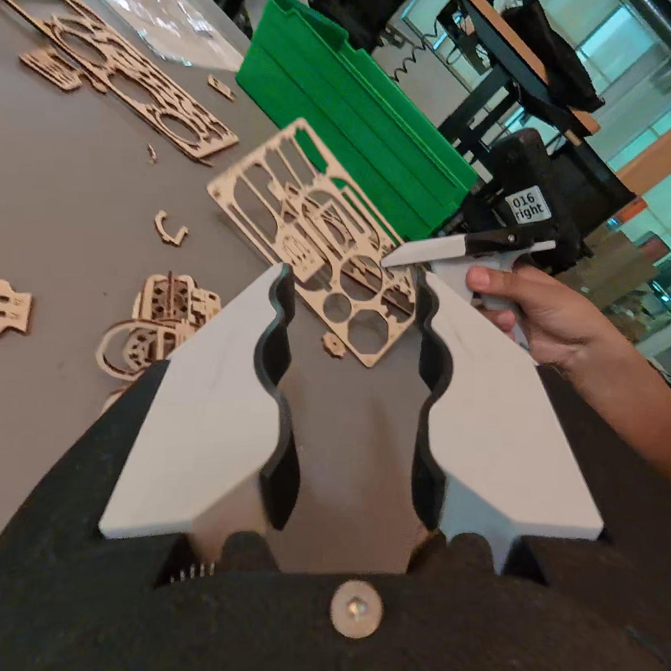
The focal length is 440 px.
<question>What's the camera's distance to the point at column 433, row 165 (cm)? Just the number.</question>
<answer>43.2</answer>
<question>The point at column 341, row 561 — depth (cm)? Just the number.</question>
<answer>21.1</answer>
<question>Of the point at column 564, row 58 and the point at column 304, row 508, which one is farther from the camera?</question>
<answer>point at column 564, row 58</answer>
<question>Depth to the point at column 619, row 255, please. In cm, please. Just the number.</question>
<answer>371.7</answer>
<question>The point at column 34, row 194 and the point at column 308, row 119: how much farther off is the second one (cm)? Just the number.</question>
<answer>24.6</answer>
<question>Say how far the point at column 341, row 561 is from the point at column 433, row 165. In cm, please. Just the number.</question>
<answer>37.2</answer>
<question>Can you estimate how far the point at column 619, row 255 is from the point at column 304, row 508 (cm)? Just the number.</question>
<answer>443.0</answer>
